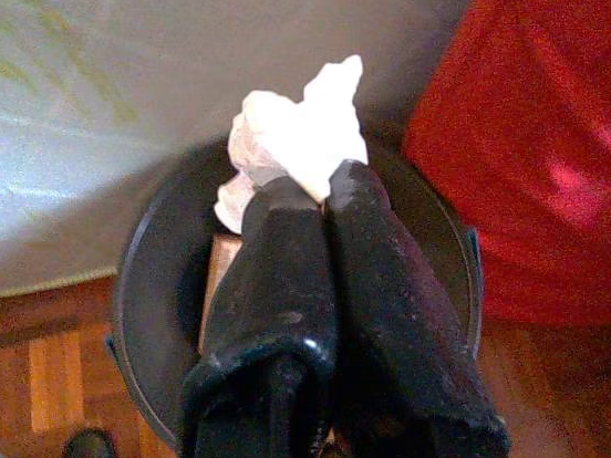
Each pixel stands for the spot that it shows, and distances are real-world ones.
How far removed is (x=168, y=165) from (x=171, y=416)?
217mm

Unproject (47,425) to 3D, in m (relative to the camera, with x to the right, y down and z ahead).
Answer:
(-0.359, 0.273, 0.620)

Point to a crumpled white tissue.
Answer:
(296, 136)

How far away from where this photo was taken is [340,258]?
0.065m

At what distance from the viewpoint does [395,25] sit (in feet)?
1.016

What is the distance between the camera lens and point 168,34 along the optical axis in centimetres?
26.7

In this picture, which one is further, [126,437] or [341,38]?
[126,437]

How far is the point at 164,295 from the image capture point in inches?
16.89

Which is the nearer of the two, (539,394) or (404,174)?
(404,174)

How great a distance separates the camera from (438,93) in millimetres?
285

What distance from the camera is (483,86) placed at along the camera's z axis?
0.811ft

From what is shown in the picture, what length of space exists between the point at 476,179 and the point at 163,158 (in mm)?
264

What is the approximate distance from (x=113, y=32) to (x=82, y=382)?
537 millimetres

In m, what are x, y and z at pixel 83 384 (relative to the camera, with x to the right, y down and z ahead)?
(-0.313, 0.219, 0.626)

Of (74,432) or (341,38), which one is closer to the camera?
(341,38)

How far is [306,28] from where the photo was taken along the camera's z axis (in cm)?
29.0

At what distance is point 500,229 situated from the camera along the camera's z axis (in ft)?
1.112

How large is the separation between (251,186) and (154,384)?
13.17 inches
